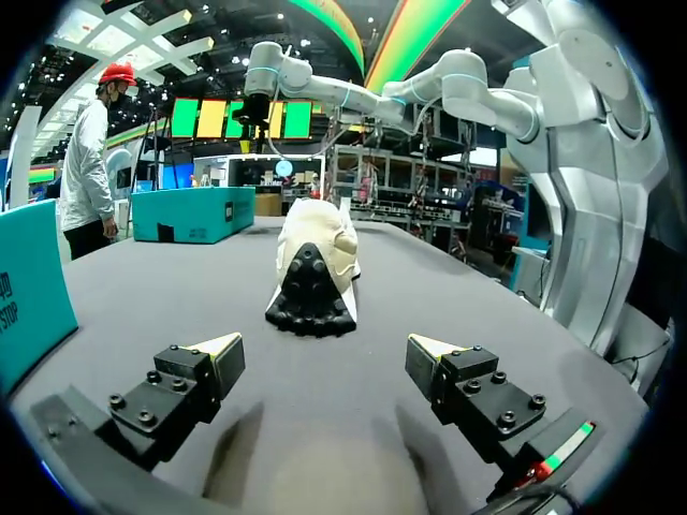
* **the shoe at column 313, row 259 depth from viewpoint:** 0.2 metres
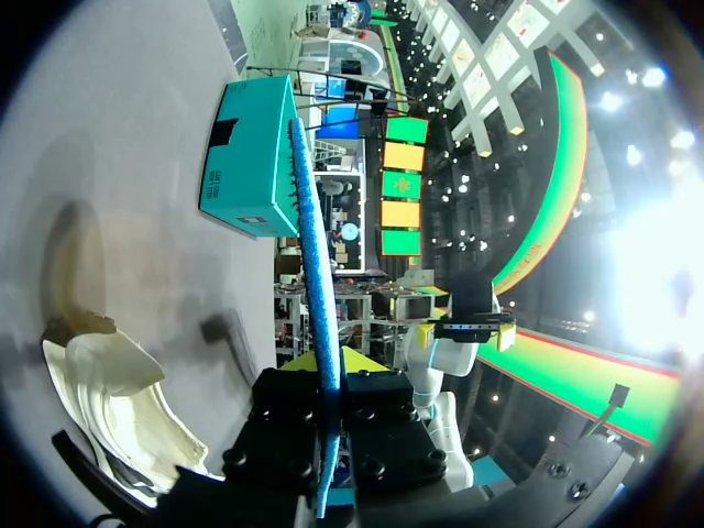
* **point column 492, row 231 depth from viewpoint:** 4.6 metres
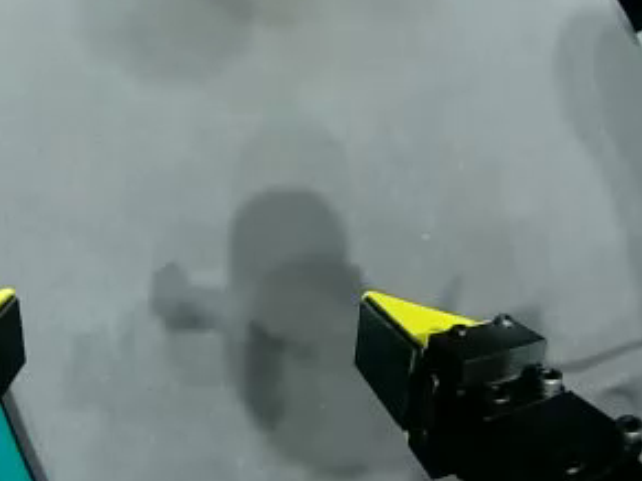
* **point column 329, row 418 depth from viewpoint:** 0.3 metres
